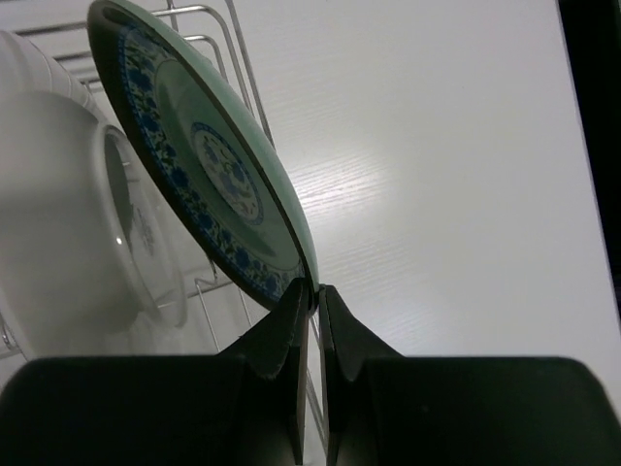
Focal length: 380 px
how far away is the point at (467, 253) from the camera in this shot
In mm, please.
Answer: Approx. 384 mm.
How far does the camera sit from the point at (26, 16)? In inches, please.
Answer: Approx. 11.0 in.
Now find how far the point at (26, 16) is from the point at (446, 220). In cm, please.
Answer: Approx. 38.5 cm.
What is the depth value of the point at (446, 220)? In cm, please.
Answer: Approx. 37.7 cm.
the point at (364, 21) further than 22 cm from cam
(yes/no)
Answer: Yes.
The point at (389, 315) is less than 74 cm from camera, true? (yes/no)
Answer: Yes.
